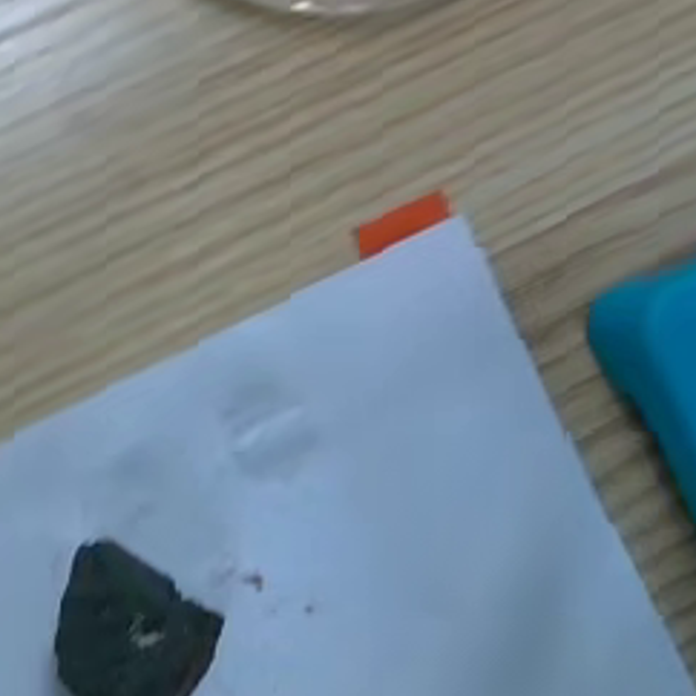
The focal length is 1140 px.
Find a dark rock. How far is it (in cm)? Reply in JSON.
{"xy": [136, 645], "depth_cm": 16.6}
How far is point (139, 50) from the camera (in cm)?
20.4
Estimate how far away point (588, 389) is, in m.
0.206
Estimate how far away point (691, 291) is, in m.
0.198
